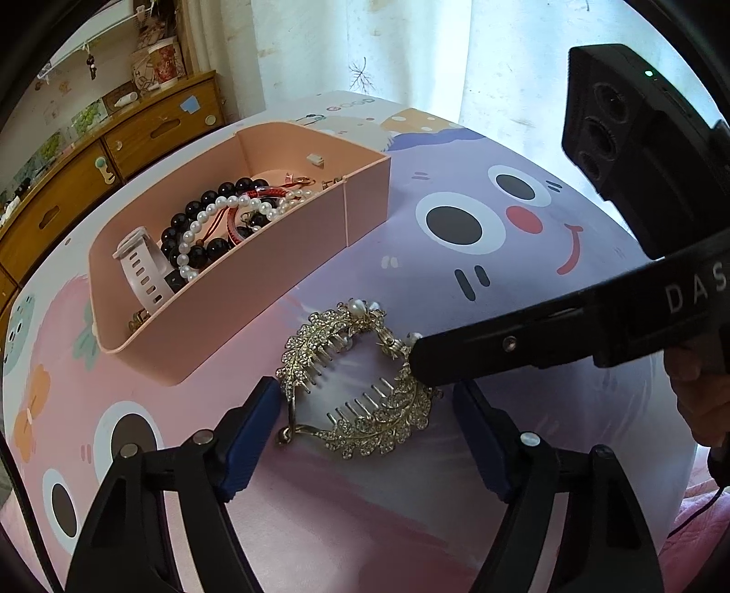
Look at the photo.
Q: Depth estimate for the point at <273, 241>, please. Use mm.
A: 120
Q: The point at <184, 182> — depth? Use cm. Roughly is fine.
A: 17
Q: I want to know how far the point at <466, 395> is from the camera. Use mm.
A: 99
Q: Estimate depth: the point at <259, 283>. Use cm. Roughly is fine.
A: 13
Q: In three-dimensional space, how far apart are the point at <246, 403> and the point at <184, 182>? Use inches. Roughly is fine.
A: 7
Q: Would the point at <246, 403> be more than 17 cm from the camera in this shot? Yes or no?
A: No.
